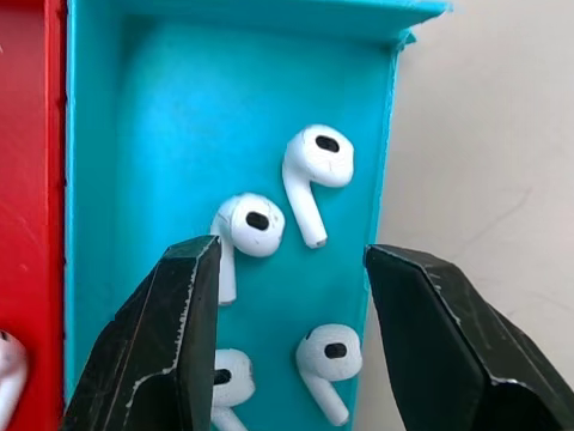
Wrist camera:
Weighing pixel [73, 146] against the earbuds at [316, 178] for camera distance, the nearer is pixel [73, 146].
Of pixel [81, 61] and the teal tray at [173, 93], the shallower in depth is pixel [81, 61].
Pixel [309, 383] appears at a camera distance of 130mm.
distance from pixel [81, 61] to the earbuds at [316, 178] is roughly 61mm
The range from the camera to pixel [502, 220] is 137mm.
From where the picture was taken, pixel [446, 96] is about 130mm away.
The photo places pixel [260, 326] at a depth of 133mm.
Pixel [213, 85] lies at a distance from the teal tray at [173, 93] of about 11mm.
